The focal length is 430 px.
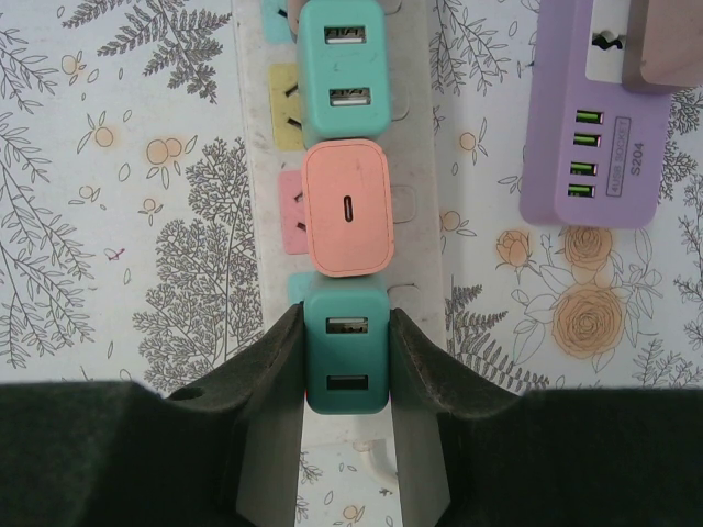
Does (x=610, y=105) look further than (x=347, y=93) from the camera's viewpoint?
Yes

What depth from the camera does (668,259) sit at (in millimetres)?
225

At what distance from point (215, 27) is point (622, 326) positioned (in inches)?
9.88

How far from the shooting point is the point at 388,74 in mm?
131

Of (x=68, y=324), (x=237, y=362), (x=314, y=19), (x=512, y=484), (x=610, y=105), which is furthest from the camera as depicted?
(x=68, y=324)

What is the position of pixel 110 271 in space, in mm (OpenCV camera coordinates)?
(-114, 5, 202)

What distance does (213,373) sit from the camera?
0.09m

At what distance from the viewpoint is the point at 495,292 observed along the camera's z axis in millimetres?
219

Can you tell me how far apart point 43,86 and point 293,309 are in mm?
161

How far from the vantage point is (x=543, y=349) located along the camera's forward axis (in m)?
0.23

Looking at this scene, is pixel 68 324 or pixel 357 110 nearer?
pixel 357 110

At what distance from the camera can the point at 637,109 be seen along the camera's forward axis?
0.18 metres

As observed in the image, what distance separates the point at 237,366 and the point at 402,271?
0.10 metres

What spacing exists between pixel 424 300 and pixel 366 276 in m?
0.05

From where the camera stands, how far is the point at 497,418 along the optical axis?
0.04 metres

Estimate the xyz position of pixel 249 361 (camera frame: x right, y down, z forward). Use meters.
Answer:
(-0.023, 0.022, 0.094)

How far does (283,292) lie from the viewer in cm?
17.9

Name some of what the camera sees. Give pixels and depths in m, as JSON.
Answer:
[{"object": "floral-printed desk", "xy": [132, 220], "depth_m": 0.200}]
